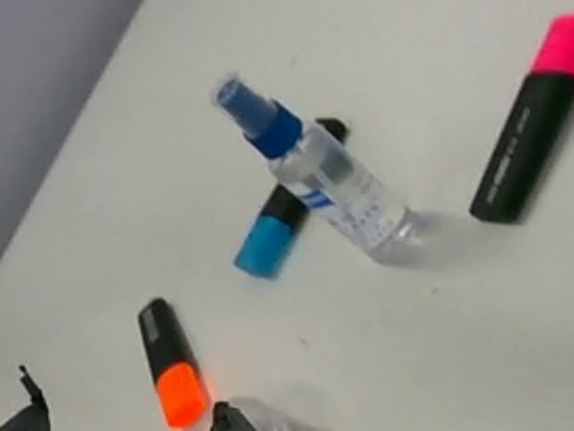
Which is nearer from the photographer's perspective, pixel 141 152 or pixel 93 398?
pixel 93 398

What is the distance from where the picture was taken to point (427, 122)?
1.550ft

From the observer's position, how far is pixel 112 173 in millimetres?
697

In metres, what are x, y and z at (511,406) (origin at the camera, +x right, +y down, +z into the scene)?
(0.090, 0.078, 0.344)

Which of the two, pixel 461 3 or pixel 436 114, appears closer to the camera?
pixel 436 114

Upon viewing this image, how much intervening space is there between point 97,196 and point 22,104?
194 millimetres

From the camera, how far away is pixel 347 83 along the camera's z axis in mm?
542

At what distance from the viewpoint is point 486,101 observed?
45.1 centimetres

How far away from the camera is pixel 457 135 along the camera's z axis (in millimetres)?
452

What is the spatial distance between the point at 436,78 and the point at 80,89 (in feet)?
1.591

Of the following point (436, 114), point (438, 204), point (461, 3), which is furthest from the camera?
point (461, 3)

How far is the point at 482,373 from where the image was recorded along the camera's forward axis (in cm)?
36.1

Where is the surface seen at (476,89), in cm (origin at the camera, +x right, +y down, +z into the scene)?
(9.6, -6.4, 46.1)

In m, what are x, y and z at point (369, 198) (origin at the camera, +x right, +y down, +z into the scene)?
(0.038, -0.007, 0.406)

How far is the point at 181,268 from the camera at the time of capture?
1.809 ft

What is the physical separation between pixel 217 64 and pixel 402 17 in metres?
0.183

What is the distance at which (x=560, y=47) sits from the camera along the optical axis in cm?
41.5

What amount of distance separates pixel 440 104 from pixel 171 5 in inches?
15.96

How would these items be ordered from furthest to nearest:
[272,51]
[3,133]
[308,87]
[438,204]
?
[3,133], [272,51], [308,87], [438,204]

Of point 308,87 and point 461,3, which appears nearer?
point 461,3

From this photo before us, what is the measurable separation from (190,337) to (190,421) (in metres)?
0.063

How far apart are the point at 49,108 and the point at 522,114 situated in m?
0.563

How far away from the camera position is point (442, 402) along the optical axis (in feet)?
1.198
